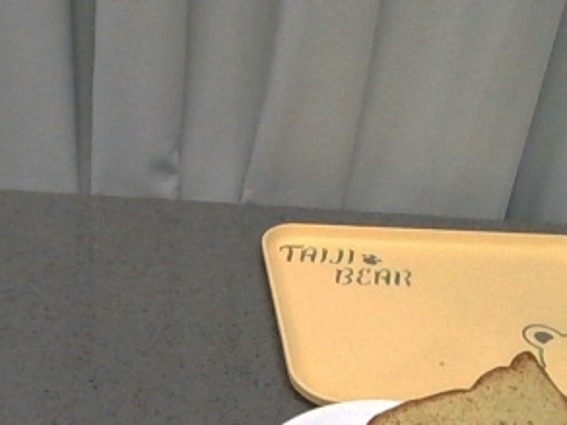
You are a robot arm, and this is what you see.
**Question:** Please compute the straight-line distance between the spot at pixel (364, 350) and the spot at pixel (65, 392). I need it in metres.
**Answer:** roughly 0.218 m

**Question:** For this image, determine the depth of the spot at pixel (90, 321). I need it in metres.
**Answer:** roughly 0.559 m

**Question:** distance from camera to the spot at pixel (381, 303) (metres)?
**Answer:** roughly 0.631 m

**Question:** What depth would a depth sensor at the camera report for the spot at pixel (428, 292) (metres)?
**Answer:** roughly 0.656 m

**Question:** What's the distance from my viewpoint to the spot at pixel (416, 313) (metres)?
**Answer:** roughly 0.624 m

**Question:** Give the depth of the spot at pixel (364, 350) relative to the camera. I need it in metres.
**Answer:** roughly 0.572 m

